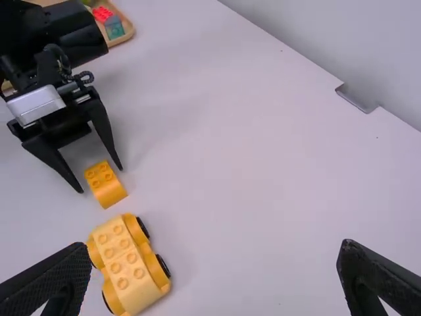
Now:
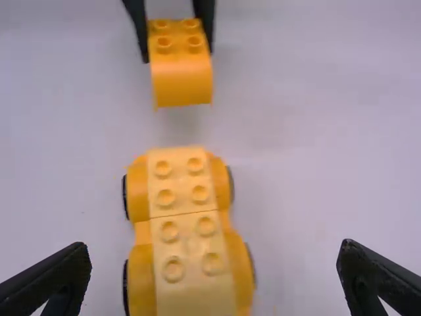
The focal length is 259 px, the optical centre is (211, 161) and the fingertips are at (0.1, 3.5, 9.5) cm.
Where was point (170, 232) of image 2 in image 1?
[115, 268]
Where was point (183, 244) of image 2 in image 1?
[123, 270]
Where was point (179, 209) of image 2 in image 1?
[116, 255]
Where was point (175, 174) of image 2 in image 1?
[109, 238]
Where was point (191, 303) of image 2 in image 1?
[135, 294]
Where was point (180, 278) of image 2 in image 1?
[126, 286]
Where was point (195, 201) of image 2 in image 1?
[123, 248]
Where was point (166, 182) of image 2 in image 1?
[106, 244]
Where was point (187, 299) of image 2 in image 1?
[133, 293]
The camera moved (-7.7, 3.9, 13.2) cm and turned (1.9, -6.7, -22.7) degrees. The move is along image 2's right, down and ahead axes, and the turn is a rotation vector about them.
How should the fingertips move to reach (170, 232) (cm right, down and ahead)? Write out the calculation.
Match in image 1: (115, 268)
Lens distortion: too large to triangulate
Estimated depth ≈ 11.6 cm
Right of the camera = (x - centre x) × depth / focal length = (170 - 211) × 11.6 / 259 = -1.8 cm
Down from the camera = (y - centre y) × depth / focal length = (232 - 161) × 11.6 / 259 = 3.2 cm
Offset = (right, down, depth) - fingertips = (-1.8, 3.2, 11.6) - (0.1, 3.5, 9.5) = (-1.9, -0.3, 2.1) cm
Between the fingers? no
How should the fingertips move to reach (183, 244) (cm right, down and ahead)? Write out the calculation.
Match in image 1: (123, 270)
Lens distortion: small
Without the rotation = (123, 270) rotated by (-1.9, 6.7, 22.7) degrees = (119, 240)
Shift in x = 119 - 183 = -64 px
Pixels from centre = 119 - 211 = -92 px
Depth = (focal length × move right - pixels from centre × move ahead) / shift = (259 × (-7.7) - (-92) × 13.2) / (-64) = (-1994.3 - (-1214.4)) / (-64) = -779.9 / (-64) = 12.2 cm
Right of the camera = (x - centre x) × depth / focal length = (183 - 211) × 12.2 / 259 = -1.3 cm
Down from the camera = (y - centre y) × depth / focal length = (244 - 161) × 12.2 / 259 = 3.9 cm
Offset = (right, down, depth) - fingertips = (-1.3, 3.9, 12.2) - (0.1, 3.5, 9.5) = (-1.4, 0.4, 2.7) cm
Between the fingers? no
